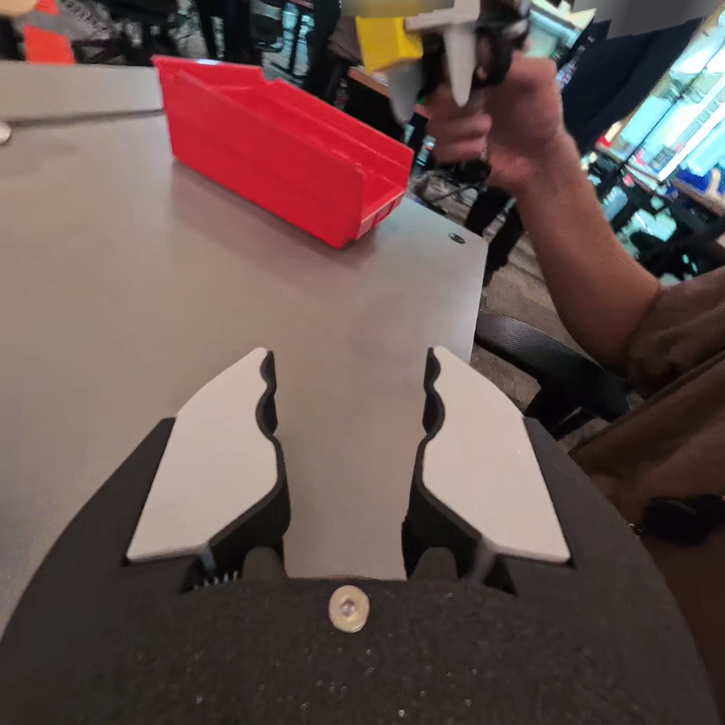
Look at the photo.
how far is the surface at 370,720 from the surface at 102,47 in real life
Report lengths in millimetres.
approximately 3520 millimeters
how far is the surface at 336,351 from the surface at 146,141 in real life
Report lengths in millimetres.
approximately 433 millimeters
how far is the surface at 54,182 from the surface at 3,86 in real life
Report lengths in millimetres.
approximately 243 millimeters
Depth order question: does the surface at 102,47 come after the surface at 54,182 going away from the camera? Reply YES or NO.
YES
